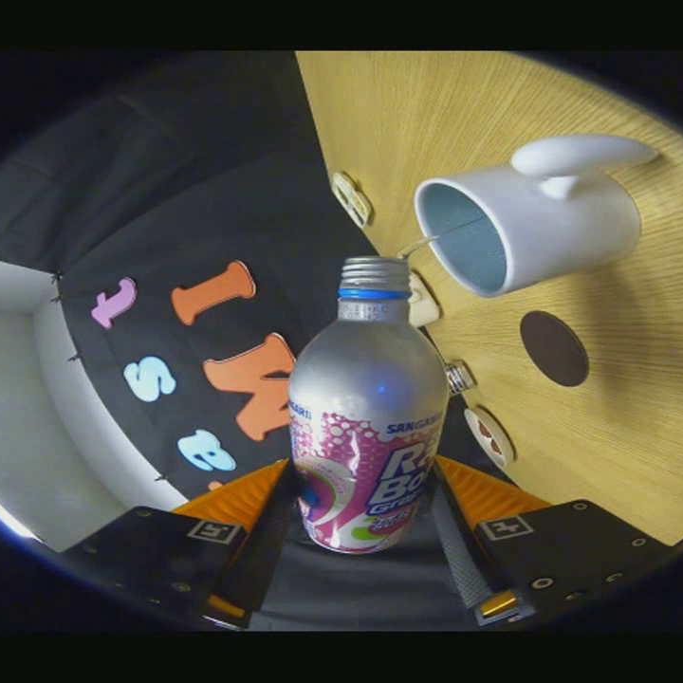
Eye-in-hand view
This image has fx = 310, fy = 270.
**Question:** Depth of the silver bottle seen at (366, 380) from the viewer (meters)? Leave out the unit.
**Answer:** 0.097

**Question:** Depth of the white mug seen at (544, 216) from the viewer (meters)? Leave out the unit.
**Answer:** 0.072

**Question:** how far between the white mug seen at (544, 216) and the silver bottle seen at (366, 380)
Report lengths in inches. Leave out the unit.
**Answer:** 3.2

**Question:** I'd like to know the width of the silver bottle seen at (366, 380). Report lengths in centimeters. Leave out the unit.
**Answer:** 5.6

